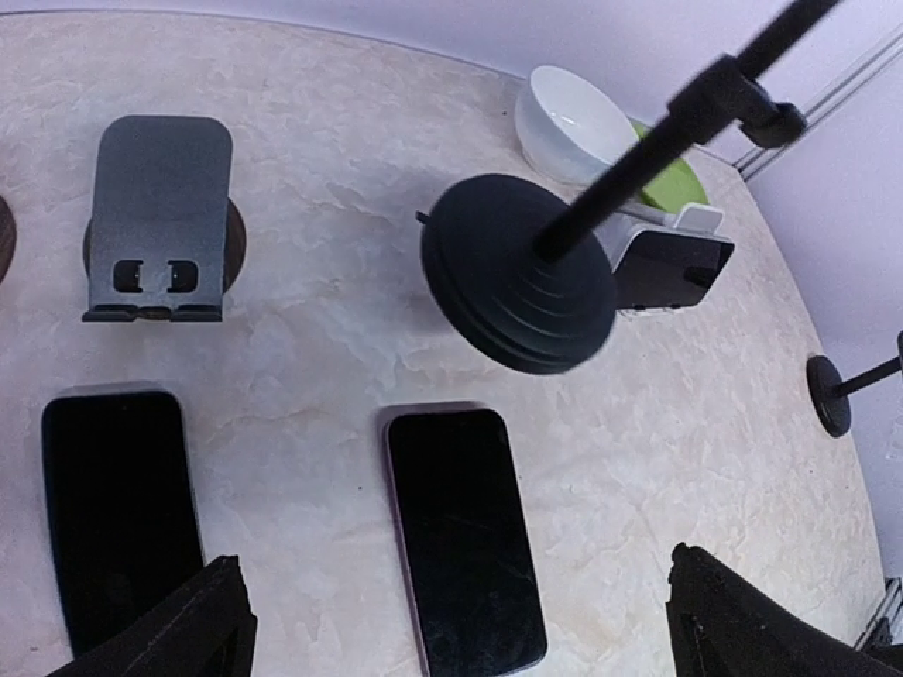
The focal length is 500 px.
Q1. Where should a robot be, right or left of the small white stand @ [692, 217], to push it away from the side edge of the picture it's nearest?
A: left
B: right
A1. B

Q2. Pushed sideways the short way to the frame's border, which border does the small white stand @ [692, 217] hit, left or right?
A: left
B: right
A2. B

